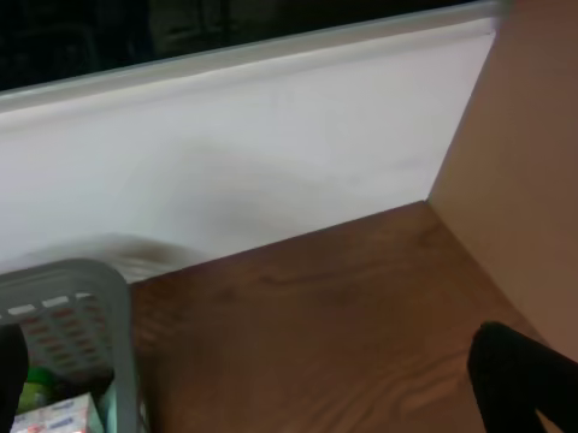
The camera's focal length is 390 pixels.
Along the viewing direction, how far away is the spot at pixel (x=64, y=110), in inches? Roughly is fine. around 17 in
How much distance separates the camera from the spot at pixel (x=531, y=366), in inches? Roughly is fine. around 3 in
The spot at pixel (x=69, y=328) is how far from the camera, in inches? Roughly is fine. around 18 in
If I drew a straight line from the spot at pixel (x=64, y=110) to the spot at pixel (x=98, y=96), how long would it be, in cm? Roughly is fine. around 4 cm
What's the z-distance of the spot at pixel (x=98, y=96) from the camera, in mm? around 440 mm
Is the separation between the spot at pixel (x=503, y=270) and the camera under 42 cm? no
